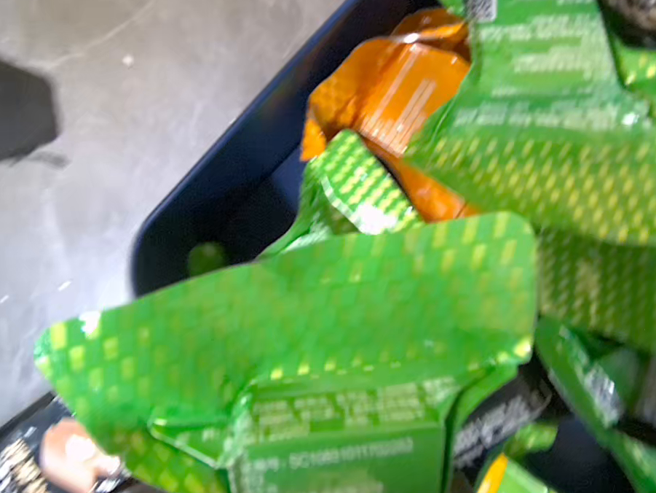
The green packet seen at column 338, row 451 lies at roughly 7.2 centimetres from the camera.
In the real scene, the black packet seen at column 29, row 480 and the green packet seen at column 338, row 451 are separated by 18.0 centimetres, point to point.
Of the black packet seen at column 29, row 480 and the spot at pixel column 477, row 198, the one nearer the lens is the spot at pixel column 477, row 198.
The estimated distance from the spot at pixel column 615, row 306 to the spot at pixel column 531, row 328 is 7.4 centimetres.
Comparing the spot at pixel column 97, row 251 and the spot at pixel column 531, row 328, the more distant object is the spot at pixel column 97, row 251.
